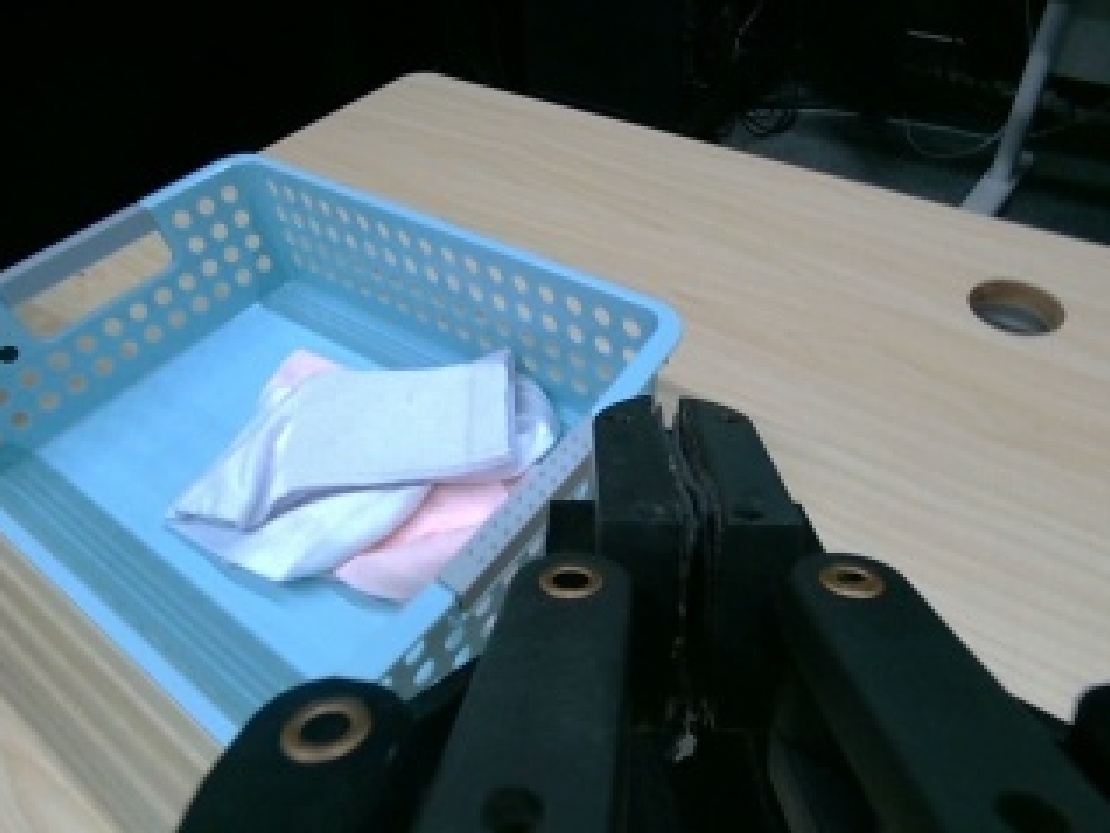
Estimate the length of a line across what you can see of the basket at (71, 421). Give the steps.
Actual span ≈ 21.3 cm
Opposite edges: (73, 600), (437, 221)
Apparent span = √((437 - 73)² + (600 - 221)²) = 525 px
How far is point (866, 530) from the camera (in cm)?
32.5
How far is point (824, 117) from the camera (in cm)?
188.4
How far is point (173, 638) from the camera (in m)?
0.30
